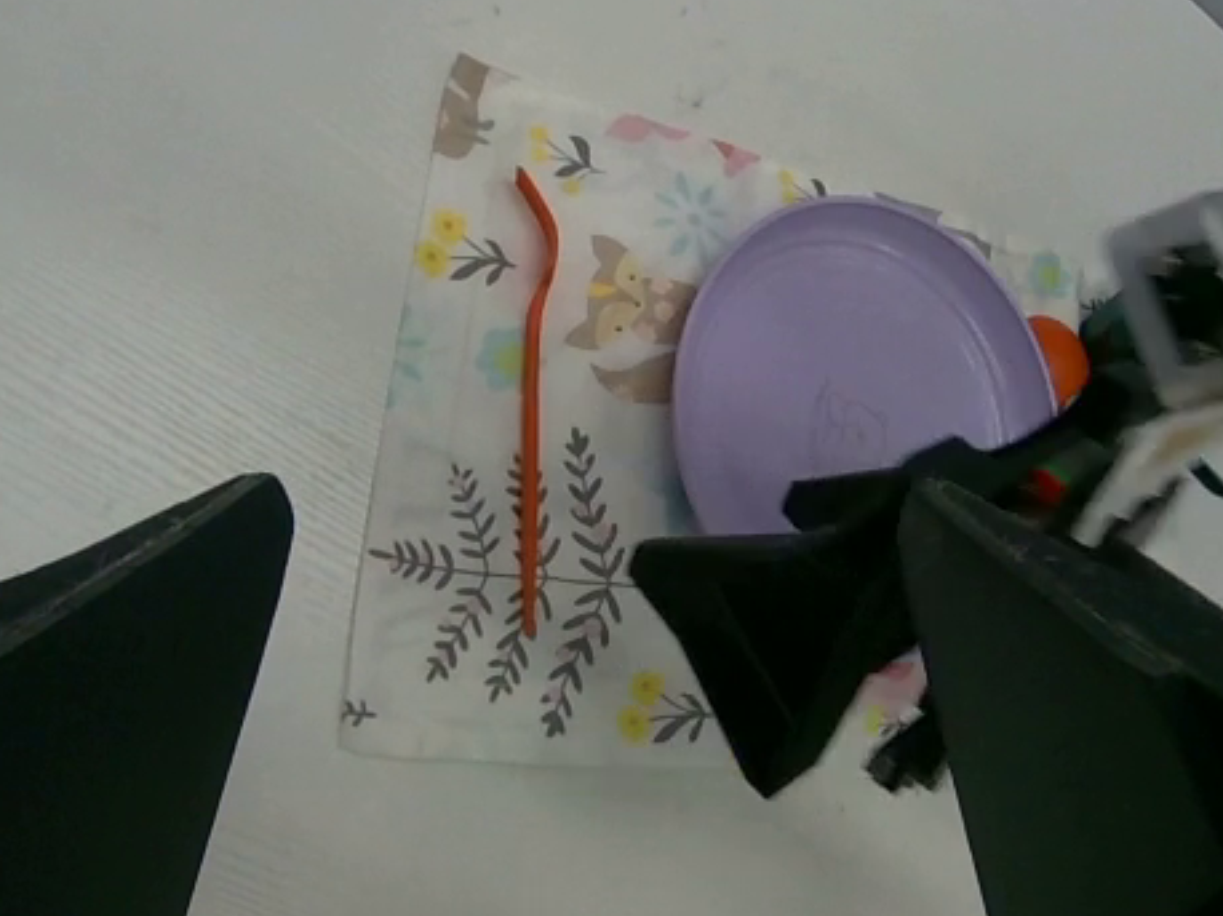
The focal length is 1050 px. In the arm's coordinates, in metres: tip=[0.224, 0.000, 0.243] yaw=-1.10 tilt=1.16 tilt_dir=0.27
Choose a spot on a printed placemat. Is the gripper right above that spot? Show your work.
Printed placemat: pixel (460, 538)
Going straight down, the gripper lands at: (332, 570)
Offset right in the picture ≈ 0.045 m
Offset up in the picture ≈ 0.013 m
Picture right, in the arm's axes = (cos(yaw), sin(yaw)) = (cos(-1.10), sin(-1.10)) = (0.454, -0.891)
Picture up, in the arm's axes = (-sin(yaw), cos(yaw)) = (0.891, 0.454)
Move = offset right * picture right + offset up * picture up = 0.045 * (0.454, -0.891) + 0.013 * (0.891, 0.454) = (0.032, -0.034) m
Goal = tip + move = (0.224, 0.000) + (0.032, -0.034) = (0.256, -0.034) m
Distance to move = sqrt(0.032^2 + (-0.034)^2) = 0.047 m
Lined up (within 0.02 m)? 0.047 >= 0.02, so no
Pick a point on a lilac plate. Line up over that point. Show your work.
Lilac plate: pixel (858, 351)
Going straight down, the gripper lands at: (332, 570)
Offset right in the picture ≈ 0.219 m
Offset up in the picture ≈ 0.100 m
Picture right, in the arm's axes = (cos(yaw), sin(yaw)) = (cos(-1.10), sin(-1.10)) = (0.454, -0.891)
Picture up, in the arm's axes = (-sin(yaw), cos(yaw)) = (0.891, 0.454)
Move = offset right * picture right + offset up * picture up = 0.219 * (0.454, -0.891) + 0.100 * (0.891, 0.454) = (0.189, -0.150) m
Goal = tip + move = (0.224, 0.000) + (0.189, -0.150) = (0.413, -0.150) m
Distance to move = sqrt(0.189^2 + (-0.150)^2) = 0.241 m
Lined up already (within 0.02 m)? 0.241 >= 0.02, so no
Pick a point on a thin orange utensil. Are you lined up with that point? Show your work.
Thin orange utensil: pixel (530, 423)
Going straight down, the gripper lands at: (332, 570)
Offset right in the picture ≈ 0.069 m
Offset up in the picture ≈ 0.056 m
Picture right, in the arm's axes = (cos(yaw), sin(yaw)) = (cos(-1.10), sin(-1.10)) = (0.454, -0.891)
Picture up, in the arm's axes = (-sin(yaw), cos(yaw)) = (0.891, 0.454)
Move = offset right * picture right + offset up * picture up = 0.069 * (0.454, -0.891) + 0.056 * (0.891, 0.454) = (0.081, -0.036) m
Goal = tip + move = (0.224, 0.000) + (0.081, -0.036) = (0.305, -0.036) m
Distance to move = sqrt(0.081^2 + (-0.036)^2) = 0.089 m
Lined up (within 0.02 m)? 0.089 >= 0.02, so no
